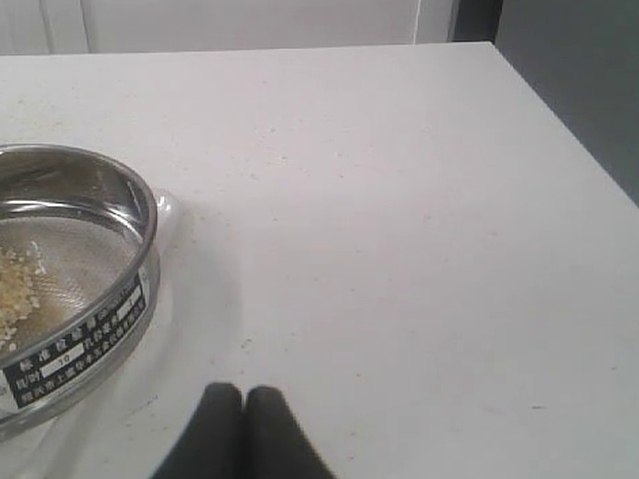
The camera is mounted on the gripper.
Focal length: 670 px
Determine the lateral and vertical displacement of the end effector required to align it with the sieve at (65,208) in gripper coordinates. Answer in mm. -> Move 110 millimetres left and 49 millimetres down.
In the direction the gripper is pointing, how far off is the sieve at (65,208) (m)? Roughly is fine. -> Approx. 0.32 metres.
